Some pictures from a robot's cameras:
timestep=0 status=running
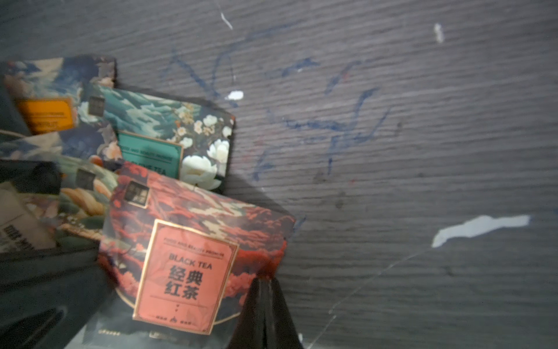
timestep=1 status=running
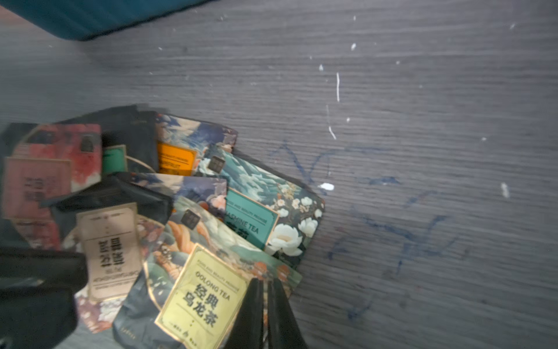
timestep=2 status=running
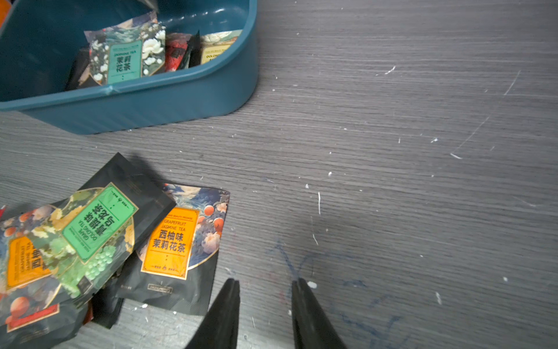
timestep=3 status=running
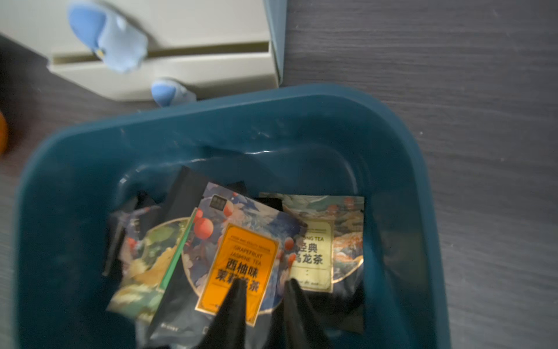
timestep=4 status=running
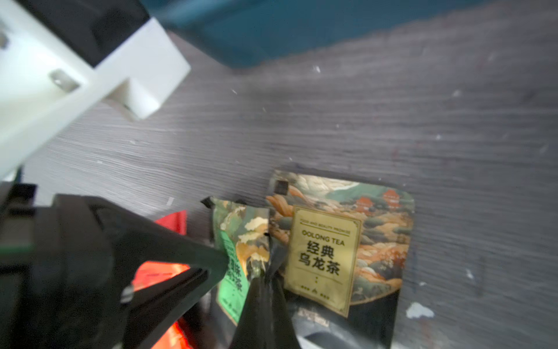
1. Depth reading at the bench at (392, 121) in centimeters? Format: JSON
{"answer_cm": 10.0}
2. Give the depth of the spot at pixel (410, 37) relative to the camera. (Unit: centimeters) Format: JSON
{"answer_cm": 9.6}
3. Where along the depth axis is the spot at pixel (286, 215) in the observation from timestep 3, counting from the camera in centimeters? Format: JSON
{"answer_cm": 12.8}
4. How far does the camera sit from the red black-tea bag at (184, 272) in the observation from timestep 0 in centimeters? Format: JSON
{"answer_cm": 8.1}
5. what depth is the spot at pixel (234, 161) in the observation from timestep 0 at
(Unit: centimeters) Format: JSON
{"answer_cm": 9.1}
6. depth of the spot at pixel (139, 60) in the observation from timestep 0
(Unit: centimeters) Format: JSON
{"answer_cm": 9.3}
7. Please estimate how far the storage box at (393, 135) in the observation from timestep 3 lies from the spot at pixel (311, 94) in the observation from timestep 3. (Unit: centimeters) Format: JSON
{"answer_cm": 4.5}
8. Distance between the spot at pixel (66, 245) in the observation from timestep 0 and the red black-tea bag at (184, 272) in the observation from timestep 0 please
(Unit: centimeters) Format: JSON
{"answer_cm": 5.5}
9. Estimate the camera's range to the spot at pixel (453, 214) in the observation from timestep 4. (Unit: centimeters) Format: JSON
{"answer_cm": 9.0}
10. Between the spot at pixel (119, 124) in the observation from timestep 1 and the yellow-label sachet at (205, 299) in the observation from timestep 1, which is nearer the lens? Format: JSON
{"answer": "yellow-label sachet at (205, 299) in the observation from timestep 1"}
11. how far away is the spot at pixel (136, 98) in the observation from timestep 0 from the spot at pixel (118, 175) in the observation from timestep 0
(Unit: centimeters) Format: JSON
{"answer_cm": 3.5}
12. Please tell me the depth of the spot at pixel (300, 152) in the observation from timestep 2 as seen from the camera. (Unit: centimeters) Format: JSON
{"answer_cm": 16.8}
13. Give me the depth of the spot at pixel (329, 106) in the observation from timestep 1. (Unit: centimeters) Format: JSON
{"answer_cm": 11.3}
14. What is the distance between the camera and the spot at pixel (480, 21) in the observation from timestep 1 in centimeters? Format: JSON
{"answer_cm": 10.0}
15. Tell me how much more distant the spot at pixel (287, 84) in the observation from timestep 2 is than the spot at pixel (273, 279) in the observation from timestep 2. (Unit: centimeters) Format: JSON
{"answer_cm": 4.8}
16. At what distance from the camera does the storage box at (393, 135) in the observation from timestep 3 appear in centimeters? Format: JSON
{"answer_cm": 9.6}
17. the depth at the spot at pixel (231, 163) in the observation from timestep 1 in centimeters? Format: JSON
{"answer_cm": 11.7}
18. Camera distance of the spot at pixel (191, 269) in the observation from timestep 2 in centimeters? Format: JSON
{"answer_cm": 15.1}
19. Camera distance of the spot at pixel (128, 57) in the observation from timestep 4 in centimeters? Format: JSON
{"answer_cm": 6.6}
